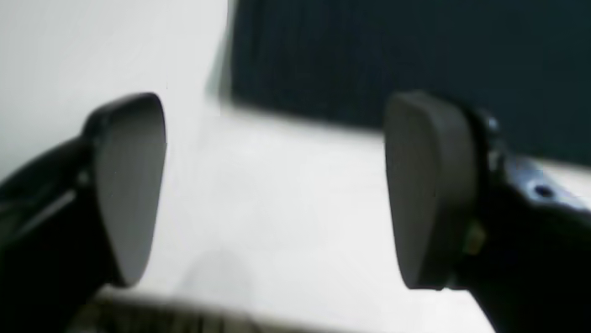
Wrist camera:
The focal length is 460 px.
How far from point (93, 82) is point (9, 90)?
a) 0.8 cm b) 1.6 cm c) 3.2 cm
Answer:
c
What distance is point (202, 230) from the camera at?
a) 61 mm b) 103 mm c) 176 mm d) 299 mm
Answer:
c
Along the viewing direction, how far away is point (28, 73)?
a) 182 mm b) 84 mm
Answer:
a
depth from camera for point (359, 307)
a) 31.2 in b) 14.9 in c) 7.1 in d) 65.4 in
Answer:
c
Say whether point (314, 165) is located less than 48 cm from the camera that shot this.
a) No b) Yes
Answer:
b
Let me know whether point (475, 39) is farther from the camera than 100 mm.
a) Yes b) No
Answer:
a
